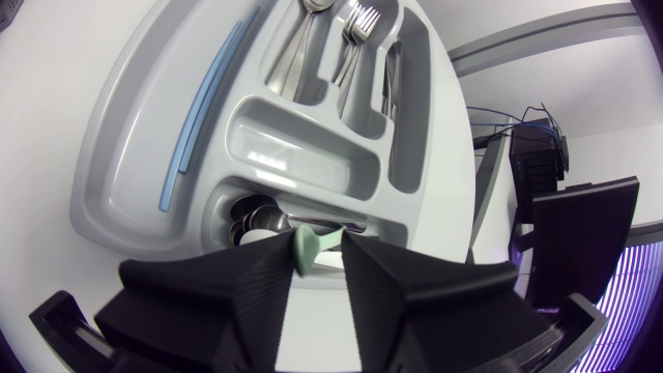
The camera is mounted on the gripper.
Along the viewing direction, how far away is the long blue strip at column 207, row 104? No need to be exact.
16 centimetres

Work out how far the spot at pixel column 251, row 118 is from the camera's viewpoint. No need to be exact.
16 centimetres

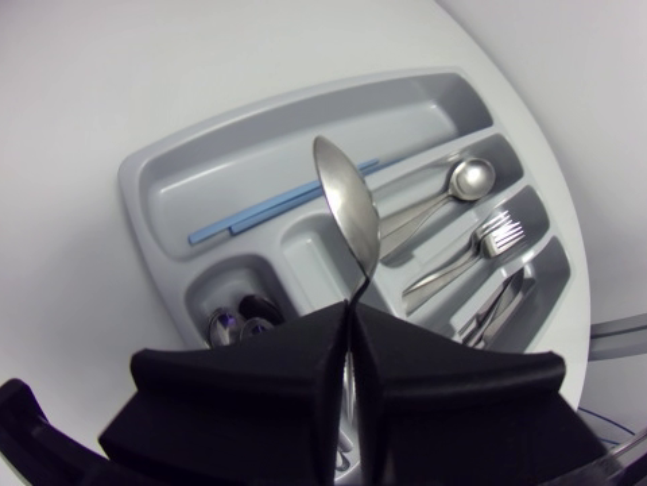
Along the viewing direction, how far away is the spot at pixel column 140, row 155? No need to be exact.
17 centimetres

Work out how far the spot at pixel column 183, row 219 is from the camera's viewpoint. No need to be exact.
20 centimetres

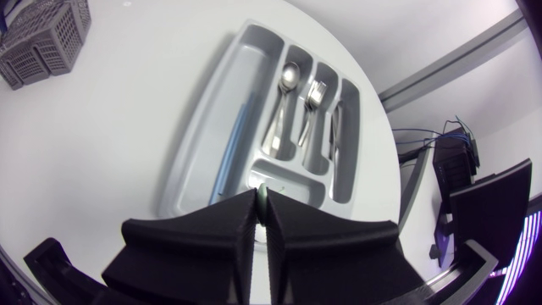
Along the viewing direction, how far away is the spot at pixel column 170, row 30? No need to be exact.
29 centimetres

Work out how far the spot at pixel column 313, row 10 is from the camera's viewpoint. No need to be exact.
53 centimetres

